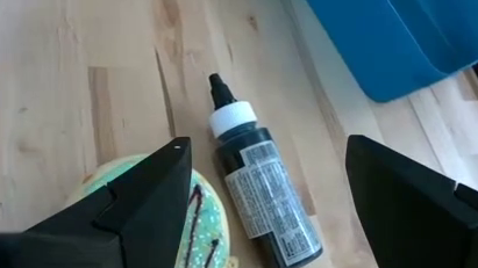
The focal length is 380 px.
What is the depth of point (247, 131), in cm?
21.5
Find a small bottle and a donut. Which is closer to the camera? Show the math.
Small bottle: at (279, 227), depth ≈ 19.7 cm
Donut: at (201, 265), depth ≈ 17.4 cm
Depths: 17.4 < 19.7
Answer: donut
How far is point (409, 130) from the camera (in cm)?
32.9
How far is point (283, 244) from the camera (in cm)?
19.4
